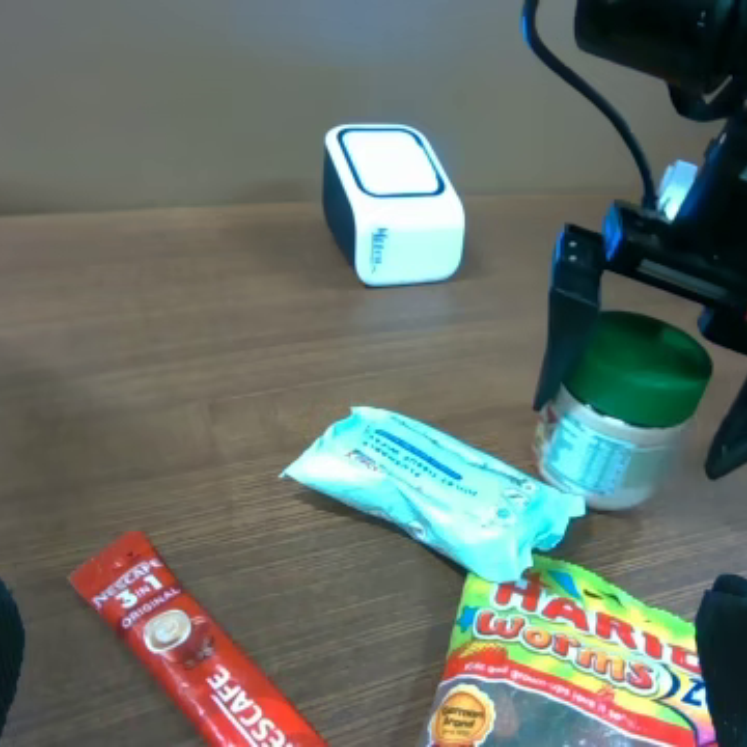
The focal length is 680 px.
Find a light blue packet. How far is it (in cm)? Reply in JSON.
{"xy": [399, 469], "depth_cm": 32.3}
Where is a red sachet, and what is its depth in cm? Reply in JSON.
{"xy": [225, 694], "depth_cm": 24.1}
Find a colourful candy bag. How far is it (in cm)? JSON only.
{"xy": [569, 671], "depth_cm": 24.2}
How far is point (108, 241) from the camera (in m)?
0.534
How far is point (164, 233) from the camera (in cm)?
55.7
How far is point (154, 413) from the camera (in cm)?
37.5
